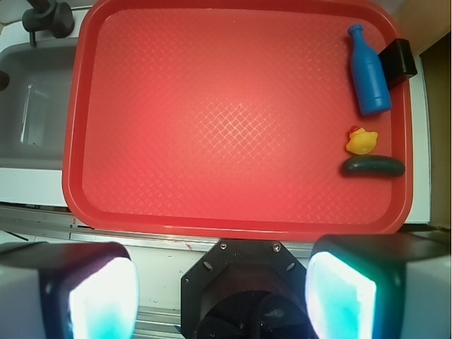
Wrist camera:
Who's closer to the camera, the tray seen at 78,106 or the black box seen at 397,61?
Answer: The black box.
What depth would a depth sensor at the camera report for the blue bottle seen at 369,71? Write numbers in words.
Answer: Twenty-five centimetres.
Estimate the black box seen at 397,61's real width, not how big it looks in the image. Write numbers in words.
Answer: Three centimetres.
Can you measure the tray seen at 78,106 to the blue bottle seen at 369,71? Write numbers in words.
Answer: Thirty-five centimetres.
